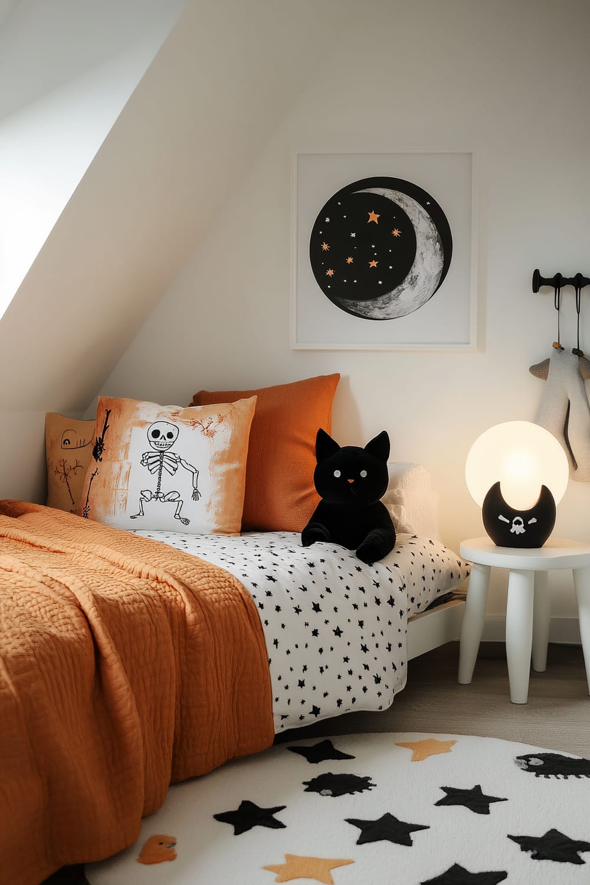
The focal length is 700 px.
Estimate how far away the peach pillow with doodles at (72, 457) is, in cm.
237.3
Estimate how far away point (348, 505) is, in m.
1.909
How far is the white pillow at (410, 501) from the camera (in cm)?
227.9
